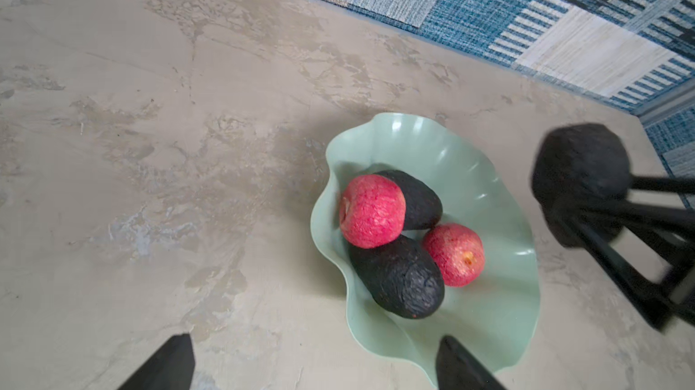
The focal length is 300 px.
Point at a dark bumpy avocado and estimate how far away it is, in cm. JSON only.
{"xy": [399, 273], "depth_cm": 24.6}
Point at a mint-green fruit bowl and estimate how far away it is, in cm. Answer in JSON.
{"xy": [489, 312], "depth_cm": 28.5}
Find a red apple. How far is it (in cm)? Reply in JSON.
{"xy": [453, 243], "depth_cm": 28.3}
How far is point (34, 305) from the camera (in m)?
0.209
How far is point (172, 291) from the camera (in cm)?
23.9
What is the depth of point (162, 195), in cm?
26.6
